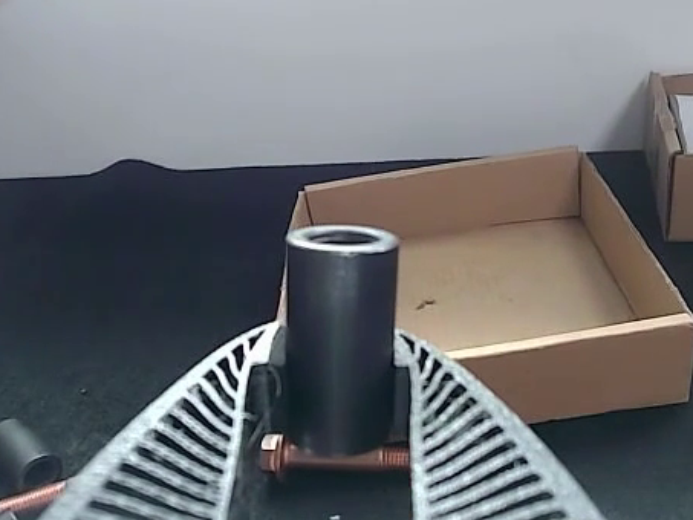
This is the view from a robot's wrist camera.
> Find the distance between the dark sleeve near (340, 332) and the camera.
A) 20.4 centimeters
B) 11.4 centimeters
B)
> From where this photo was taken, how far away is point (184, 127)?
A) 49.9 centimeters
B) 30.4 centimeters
A)
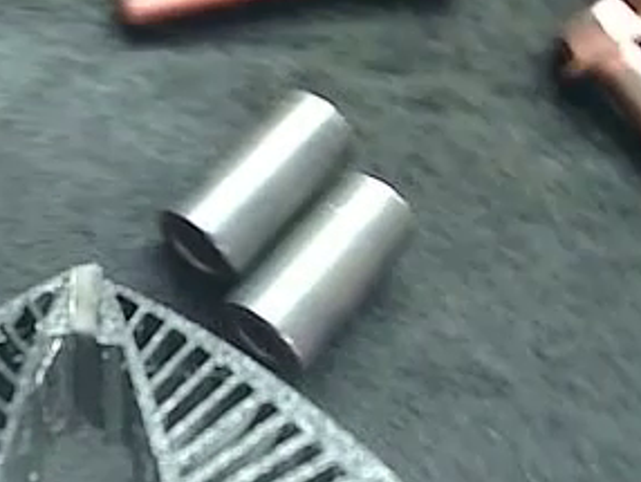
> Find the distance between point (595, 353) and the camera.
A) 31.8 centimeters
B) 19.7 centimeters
B)
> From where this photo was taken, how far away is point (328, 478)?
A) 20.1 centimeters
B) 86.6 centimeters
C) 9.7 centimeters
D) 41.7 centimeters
C)
